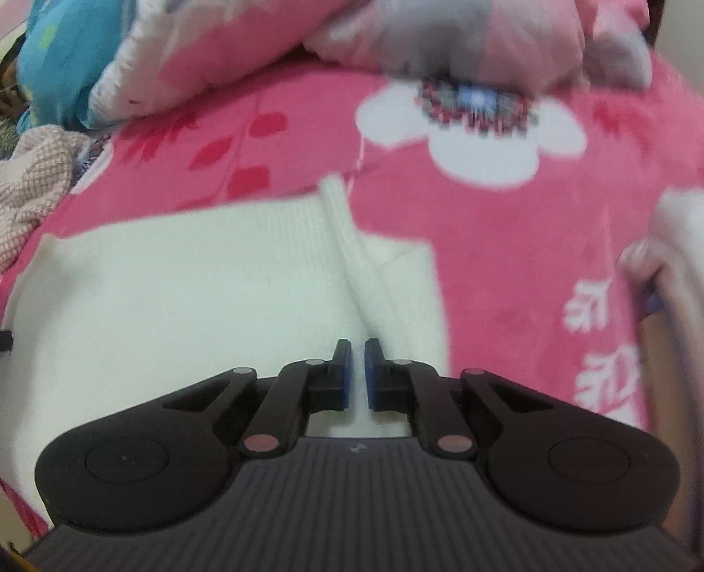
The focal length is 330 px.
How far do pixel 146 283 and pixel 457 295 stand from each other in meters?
0.199

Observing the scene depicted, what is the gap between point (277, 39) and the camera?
10.79 inches

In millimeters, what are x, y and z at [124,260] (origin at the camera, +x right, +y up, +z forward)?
(-178, 13, 203)

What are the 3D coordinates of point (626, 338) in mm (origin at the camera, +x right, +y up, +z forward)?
(162, -37, 148)

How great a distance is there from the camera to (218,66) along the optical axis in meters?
0.282

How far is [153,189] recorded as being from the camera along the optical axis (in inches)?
11.12

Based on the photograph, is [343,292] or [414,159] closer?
[343,292]

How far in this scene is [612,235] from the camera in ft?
0.606

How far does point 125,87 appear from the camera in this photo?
247mm

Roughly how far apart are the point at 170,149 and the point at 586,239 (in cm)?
41.4

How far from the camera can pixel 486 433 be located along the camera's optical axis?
2.67 inches

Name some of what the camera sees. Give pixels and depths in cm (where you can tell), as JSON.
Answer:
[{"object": "narrower ribbed strip", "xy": [352, 246], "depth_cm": 16.0}, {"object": "blue cloth", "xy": [57, 57]}]

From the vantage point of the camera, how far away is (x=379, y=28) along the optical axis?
261 millimetres

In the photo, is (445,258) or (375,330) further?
(445,258)

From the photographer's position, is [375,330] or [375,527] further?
[375,330]

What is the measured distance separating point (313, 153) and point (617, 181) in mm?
267

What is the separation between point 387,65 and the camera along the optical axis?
0.287 metres

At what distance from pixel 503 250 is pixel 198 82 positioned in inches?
13.92
